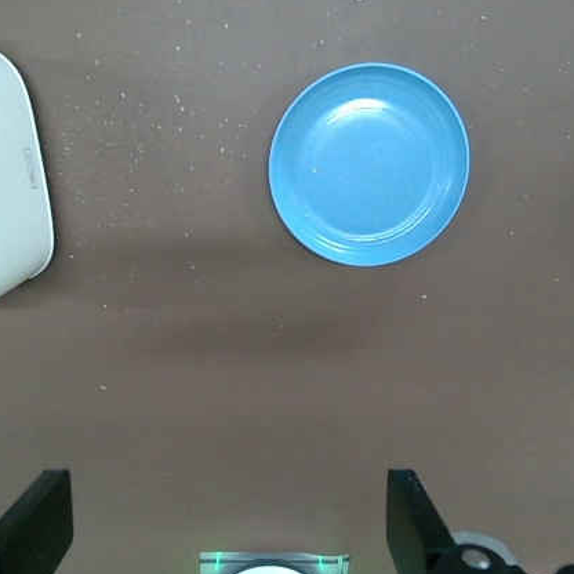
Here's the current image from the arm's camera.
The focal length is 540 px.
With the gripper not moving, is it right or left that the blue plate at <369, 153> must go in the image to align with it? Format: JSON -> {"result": "left"}
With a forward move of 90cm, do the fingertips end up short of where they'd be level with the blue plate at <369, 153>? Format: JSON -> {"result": false}
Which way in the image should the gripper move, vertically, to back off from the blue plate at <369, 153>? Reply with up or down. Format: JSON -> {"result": "down"}
